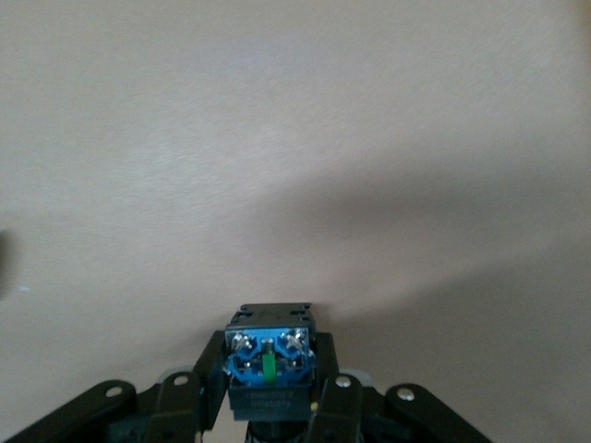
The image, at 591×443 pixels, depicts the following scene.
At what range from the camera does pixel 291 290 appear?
0.529 feet

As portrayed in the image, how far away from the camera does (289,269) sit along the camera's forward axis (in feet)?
0.53

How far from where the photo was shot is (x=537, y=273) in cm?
15.2

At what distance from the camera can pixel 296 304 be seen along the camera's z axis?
0.16 metres

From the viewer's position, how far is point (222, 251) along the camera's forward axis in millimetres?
162

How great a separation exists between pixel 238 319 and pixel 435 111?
0.12 meters

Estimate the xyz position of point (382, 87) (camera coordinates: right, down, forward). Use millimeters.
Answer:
(35, -57, 148)

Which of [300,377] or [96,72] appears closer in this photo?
[300,377]

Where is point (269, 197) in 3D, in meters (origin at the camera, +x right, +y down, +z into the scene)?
(-0.013, -0.011, 0.157)

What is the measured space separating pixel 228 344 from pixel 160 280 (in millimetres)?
52

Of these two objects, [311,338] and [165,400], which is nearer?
[165,400]

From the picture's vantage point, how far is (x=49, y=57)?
158mm

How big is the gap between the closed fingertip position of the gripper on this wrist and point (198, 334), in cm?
3.7

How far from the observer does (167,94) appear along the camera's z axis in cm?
15.6

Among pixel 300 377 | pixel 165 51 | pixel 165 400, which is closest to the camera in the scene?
pixel 165 400

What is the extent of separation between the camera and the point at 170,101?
15.6cm

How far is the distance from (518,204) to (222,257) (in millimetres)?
130

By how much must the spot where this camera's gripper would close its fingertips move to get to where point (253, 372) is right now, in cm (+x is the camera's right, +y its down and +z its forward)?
(-0.6, -0.4, -3.2)

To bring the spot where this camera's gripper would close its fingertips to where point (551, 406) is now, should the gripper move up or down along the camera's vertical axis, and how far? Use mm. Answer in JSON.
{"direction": "down", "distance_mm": 22}

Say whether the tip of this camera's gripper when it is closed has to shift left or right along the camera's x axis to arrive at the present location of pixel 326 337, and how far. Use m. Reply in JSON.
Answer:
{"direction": "right", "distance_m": 0.023}

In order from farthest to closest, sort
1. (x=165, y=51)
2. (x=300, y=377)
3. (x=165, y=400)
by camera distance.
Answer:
(x=165, y=51) → (x=300, y=377) → (x=165, y=400)

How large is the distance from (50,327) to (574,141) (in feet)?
0.82

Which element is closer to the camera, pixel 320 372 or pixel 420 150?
pixel 320 372

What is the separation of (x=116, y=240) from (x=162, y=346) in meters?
0.06

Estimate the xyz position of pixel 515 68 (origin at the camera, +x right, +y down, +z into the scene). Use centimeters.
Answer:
(8.8, -6.3, 14.3)

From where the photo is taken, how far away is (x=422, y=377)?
0.16 m

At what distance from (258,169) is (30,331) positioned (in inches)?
5.47
